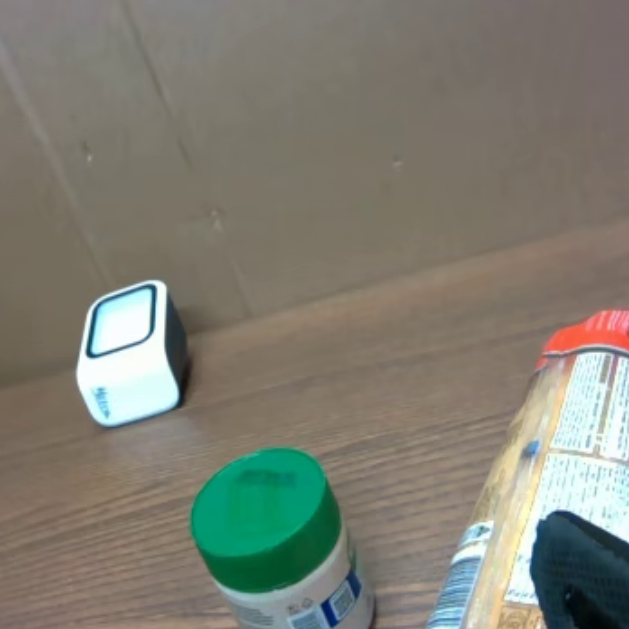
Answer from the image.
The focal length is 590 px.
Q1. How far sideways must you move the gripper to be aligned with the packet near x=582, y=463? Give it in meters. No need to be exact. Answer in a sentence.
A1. Lining my fingers up with the packet near x=582, y=463 takes a sideways move of 0.14 meters to the right.

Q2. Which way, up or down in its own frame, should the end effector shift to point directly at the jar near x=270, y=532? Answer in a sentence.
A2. In the gripper's own frame, pointing straight at the jar near x=270, y=532 requires the gripper to move down.

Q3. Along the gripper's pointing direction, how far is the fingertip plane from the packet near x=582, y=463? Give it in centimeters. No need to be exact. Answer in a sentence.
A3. In the pointing direction, the distance still to close between the jaws and the packet near x=582, y=463 is 14 centimeters.

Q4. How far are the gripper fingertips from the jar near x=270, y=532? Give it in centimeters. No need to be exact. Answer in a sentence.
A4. The straight-line distance between the gripper tips and the jar near x=270, y=532 is 16 centimeters.

